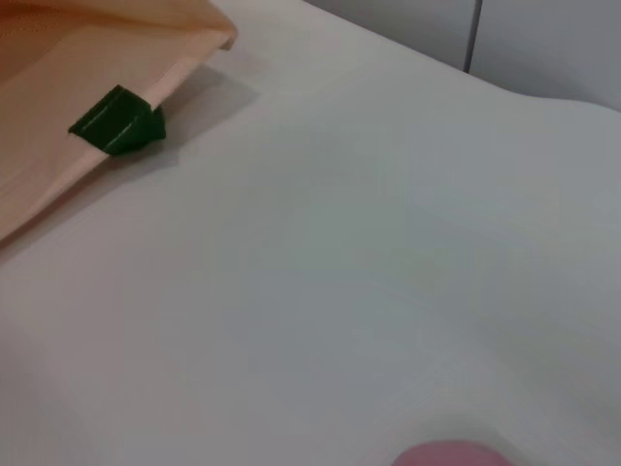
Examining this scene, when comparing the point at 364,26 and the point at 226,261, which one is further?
the point at 364,26

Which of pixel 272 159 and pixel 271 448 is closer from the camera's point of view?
pixel 271 448

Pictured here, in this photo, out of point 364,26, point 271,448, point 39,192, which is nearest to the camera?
point 271,448

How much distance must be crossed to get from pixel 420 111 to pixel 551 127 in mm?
75

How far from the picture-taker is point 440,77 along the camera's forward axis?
37.8cm

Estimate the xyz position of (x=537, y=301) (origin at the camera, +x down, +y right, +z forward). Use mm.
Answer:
(30, 98, 263)

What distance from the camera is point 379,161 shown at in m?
0.329

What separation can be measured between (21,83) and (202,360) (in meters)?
0.246

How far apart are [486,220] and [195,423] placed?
0.168 metres

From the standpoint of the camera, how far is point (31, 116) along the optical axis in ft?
1.181

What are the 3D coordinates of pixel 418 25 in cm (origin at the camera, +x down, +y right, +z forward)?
(-14.7, 7.1, 41.6)

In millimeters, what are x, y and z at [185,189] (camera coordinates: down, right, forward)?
(-24, -71, 320)

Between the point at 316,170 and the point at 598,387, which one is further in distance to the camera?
the point at 316,170

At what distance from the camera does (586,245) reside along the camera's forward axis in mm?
282

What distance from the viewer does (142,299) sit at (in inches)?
10.76

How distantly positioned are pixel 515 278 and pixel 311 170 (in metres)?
0.122

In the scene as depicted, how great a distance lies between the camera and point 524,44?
1.200 ft

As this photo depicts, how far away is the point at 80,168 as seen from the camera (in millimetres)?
324

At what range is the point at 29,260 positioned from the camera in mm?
292

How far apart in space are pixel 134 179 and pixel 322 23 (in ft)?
0.628

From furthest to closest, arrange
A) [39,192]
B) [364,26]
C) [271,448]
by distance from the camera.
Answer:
[364,26], [39,192], [271,448]

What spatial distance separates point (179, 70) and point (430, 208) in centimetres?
17.9

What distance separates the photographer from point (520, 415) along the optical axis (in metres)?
0.229
